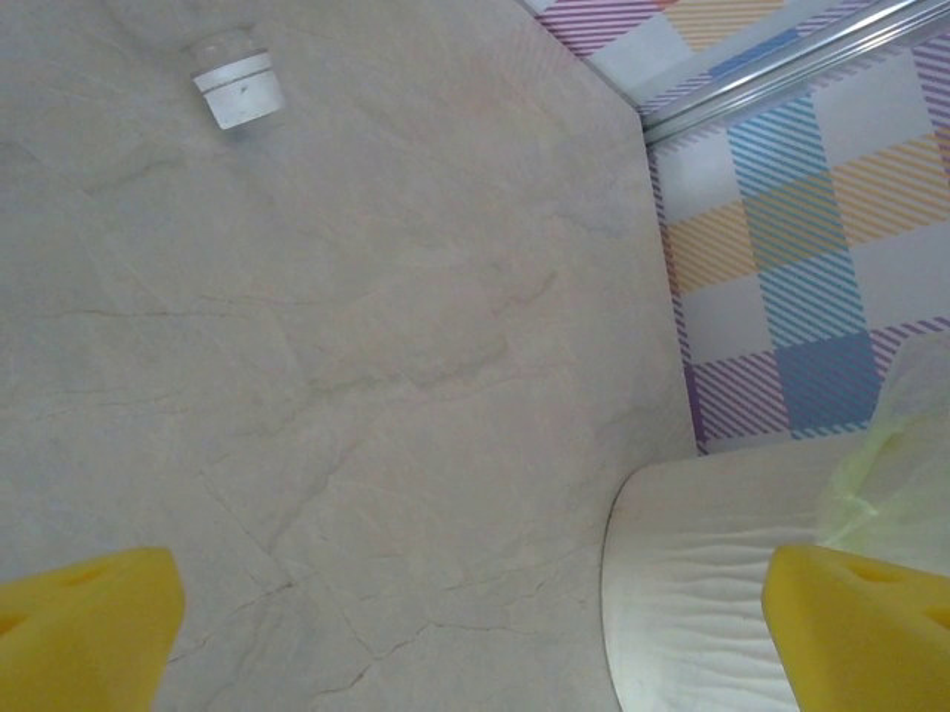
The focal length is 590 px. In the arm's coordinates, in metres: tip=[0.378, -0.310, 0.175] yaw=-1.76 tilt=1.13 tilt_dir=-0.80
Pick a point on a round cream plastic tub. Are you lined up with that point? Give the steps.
Round cream plastic tub: pixel (698, 594)
Spot straight below the gripper: (98, 584)
Gap right in the image ≈ 0.312 m
Gap up in the image ≈ -0.006 m
Image right, in the arm's axes = (cos(yaw), sin(yaw)) = (cos(-1.76), sin(-1.76)) = (-0.188, -0.982)
Image up, in the arm's axes = (-sin(yaw), cos(yaw)) = (0.982, -0.188)
Move = gap right × image right + gap up × image up = 0.312 × (-0.188, -0.982) + (-0.006) × (0.982, -0.188) = (-0.065, -0.305) m
Goal = tip + move = (0.378, -0.310) + (-0.065, -0.305) = (0.313, -0.615) m
Length of the move = √((-0.065)² + (-0.305)²) = 0.312 m
Lined up (within 0.02 m)? 0.312 ≥ 0.02, so no
